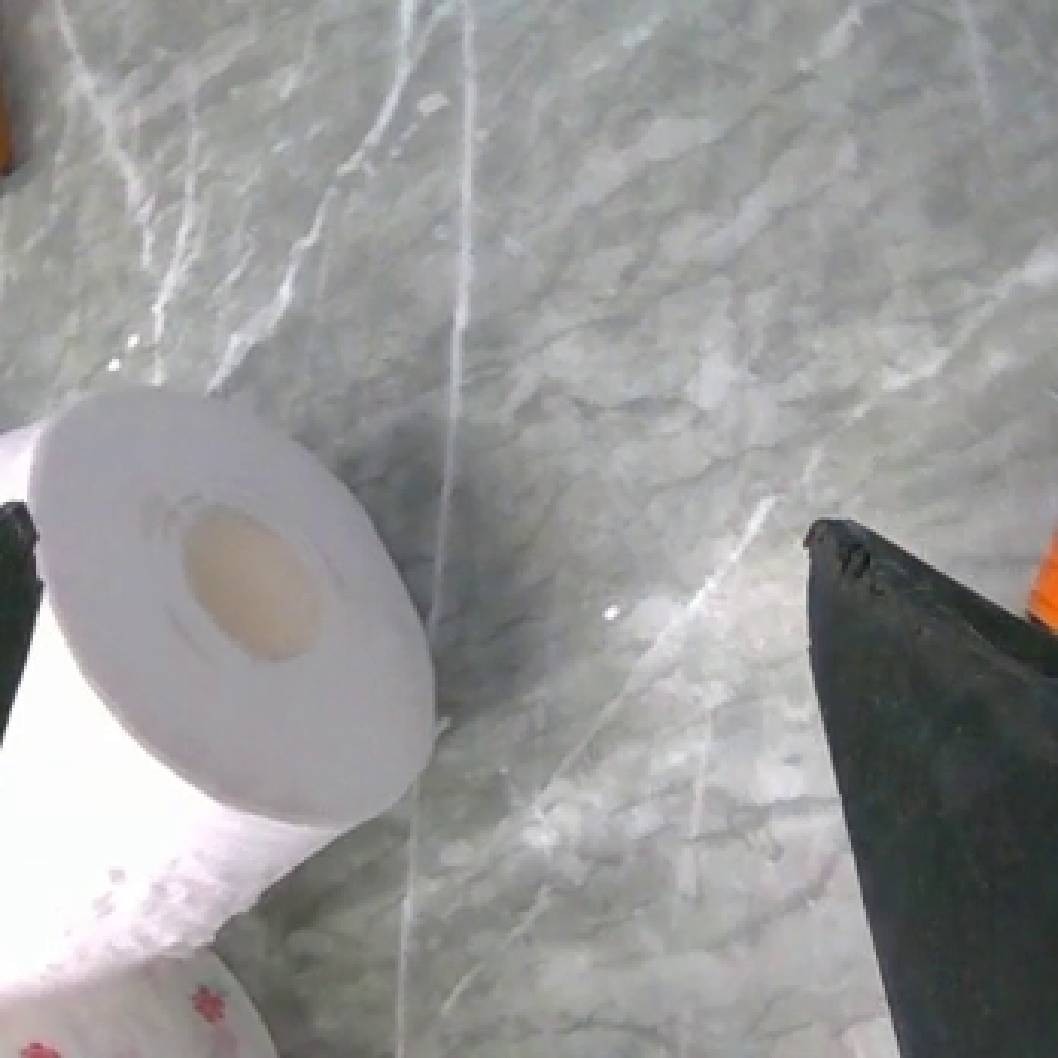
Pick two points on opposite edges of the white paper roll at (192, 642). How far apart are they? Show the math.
Physical size ≈ 12.0 cm
Edge pixels: (179, 950), (204, 400)
Apparent size = √((204 − 179)² + (950 − 400)²) = 551 px
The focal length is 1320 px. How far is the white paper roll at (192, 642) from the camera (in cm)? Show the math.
Depth = focal length × physical size / apparent size = 1320 × 12.0 / 551 = 28.7 cm
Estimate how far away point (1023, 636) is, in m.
0.104
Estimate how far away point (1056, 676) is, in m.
0.094
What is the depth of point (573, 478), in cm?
31.0
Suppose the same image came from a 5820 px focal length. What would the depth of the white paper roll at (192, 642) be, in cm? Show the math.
Depth = focal length × physical size / apparent size = 5820 × 12.0 / 551 = 126.8 cm
